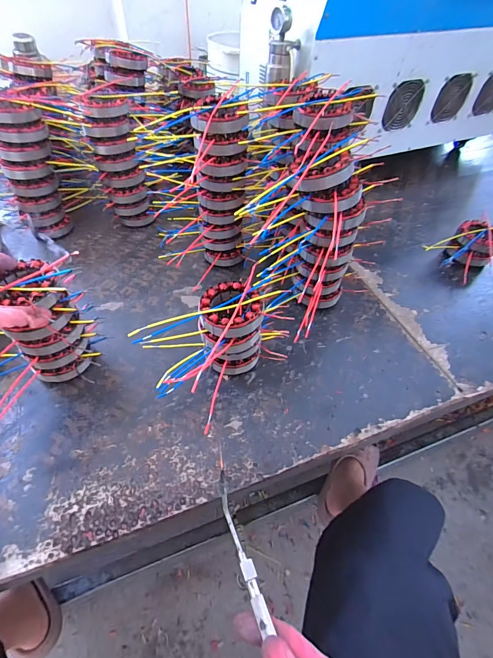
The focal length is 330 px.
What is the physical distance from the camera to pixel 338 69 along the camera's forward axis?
2.264 ft

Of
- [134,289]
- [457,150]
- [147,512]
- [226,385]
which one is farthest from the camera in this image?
[457,150]

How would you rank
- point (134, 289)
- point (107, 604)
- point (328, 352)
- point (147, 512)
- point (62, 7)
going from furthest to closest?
point (62, 7), point (107, 604), point (134, 289), point (328, 352), point (147, 512)

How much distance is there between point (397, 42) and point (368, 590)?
1.00 m

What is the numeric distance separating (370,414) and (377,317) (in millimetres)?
190

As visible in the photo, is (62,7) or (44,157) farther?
(62,7)

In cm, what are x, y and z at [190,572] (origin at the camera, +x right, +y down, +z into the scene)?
(-13.5, 57.3, 81.3)

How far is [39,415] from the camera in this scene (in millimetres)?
452

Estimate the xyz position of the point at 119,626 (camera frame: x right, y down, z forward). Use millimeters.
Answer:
(-280, 645, 746)

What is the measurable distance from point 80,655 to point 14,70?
1263 mm

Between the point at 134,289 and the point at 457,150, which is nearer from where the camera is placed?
the point at 134,289

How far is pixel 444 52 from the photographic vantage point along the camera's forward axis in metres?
0.77

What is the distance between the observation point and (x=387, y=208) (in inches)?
34.36

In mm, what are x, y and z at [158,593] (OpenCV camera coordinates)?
(-205, 607, 791)

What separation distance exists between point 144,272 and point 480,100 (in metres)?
1.06

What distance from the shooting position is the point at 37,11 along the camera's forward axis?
1.36 meters

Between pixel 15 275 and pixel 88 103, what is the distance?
0.37m

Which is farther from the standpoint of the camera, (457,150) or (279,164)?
(457,150)

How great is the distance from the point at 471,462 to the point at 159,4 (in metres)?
1.81

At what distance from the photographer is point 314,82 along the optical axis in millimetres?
542

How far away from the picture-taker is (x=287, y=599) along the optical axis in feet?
2.58

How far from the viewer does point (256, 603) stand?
0.29m

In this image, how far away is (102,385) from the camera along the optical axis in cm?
48.8
